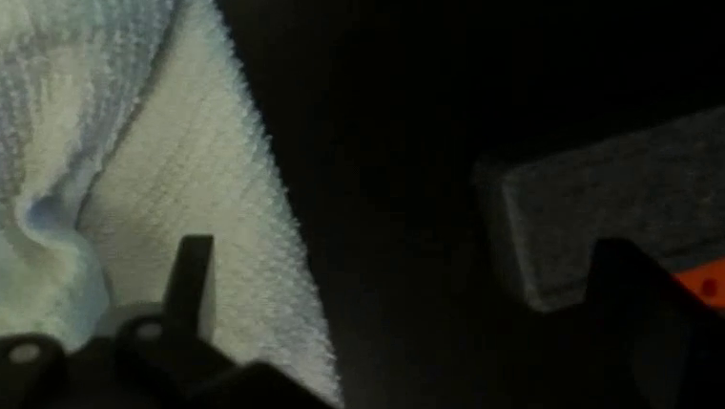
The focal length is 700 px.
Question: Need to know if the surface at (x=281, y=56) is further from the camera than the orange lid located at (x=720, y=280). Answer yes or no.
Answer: No

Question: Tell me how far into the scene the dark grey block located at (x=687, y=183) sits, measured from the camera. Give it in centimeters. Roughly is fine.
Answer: 23

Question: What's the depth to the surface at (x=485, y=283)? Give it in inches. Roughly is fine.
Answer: 10

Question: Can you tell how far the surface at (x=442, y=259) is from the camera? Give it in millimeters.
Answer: 247

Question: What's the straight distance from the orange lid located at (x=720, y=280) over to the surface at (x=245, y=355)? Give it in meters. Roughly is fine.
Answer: 0.17

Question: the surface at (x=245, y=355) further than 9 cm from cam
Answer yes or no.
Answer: Yes

